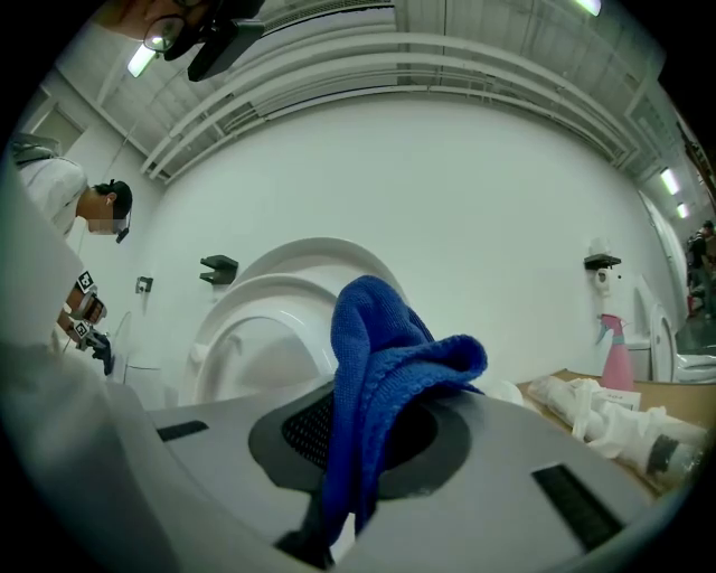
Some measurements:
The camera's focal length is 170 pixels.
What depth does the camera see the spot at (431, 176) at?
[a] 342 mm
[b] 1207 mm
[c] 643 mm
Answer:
[c]
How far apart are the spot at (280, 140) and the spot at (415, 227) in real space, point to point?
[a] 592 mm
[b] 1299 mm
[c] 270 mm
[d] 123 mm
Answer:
[b]
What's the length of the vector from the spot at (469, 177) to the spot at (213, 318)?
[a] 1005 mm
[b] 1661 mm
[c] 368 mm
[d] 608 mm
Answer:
[a]
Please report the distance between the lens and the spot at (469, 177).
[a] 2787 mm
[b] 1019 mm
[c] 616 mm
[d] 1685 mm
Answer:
[c]
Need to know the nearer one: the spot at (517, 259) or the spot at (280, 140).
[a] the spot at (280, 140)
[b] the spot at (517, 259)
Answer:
[b]
